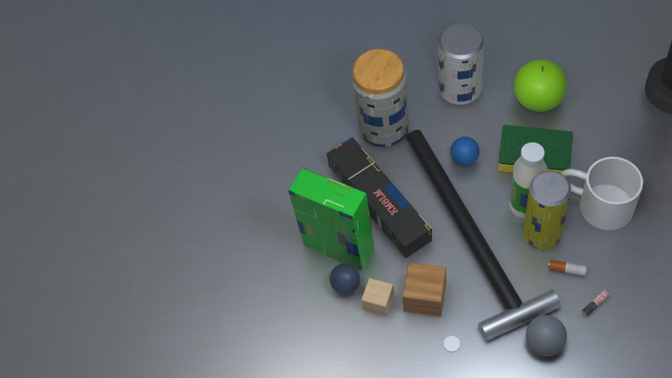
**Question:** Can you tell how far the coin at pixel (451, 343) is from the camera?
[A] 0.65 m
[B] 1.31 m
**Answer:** [B]

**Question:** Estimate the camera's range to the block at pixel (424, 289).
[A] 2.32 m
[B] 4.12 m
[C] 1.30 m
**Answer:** [C]

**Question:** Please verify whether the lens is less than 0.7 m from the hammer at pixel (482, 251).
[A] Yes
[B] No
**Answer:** [B]

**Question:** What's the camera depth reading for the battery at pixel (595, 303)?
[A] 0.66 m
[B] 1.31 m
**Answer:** [B]

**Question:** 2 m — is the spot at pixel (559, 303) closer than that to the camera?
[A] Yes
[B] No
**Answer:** [A]

